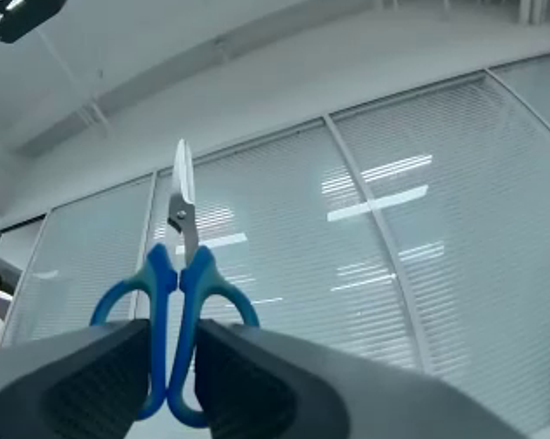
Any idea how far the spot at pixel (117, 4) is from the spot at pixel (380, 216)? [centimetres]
That's roughly 228.0 centimetres.
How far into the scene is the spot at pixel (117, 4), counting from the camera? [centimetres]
It's roughly 140.9 centimetres from the lens.
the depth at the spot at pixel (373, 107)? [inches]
Looks like 58.1 inches.
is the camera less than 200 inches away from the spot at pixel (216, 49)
Yes
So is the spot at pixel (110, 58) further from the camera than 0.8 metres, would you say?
Yes
